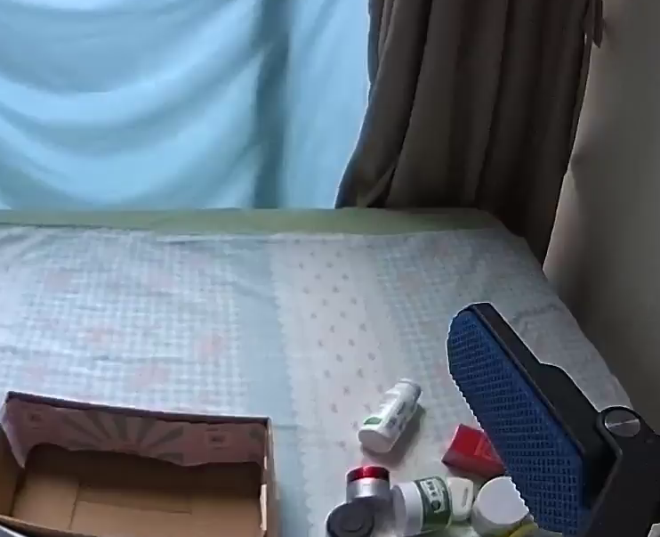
Seen from the camera, of pixel (558, 120) and pixel (470, 513) the further one is pixel (558, 120).
Pixel (244, 67) and pixel (558, 120) are 0.674 m apart.
Of pixel (654, 185) and pixel (330, 534), the one nearer the lens is pixel (330, 534).
The estimated distance from pixel (460, 109) to pixel (470, 513) is 0.738 m.
From where the picture was taken, pixel (460, 109) is about 1.028 m away.
